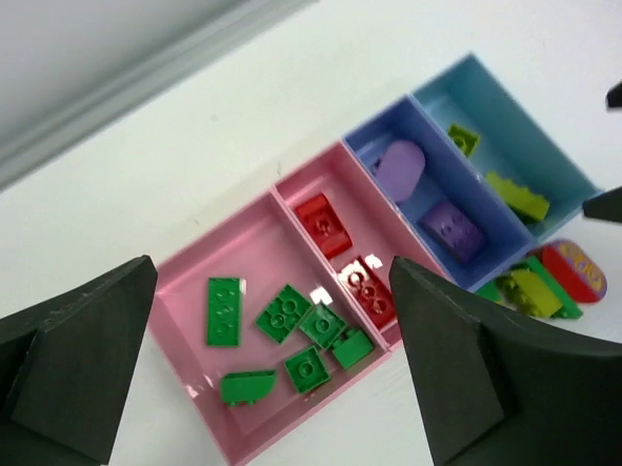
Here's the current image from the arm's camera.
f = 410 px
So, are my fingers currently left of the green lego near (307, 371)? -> yes
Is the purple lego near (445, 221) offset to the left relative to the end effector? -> no
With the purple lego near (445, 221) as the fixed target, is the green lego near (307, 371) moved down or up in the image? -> up
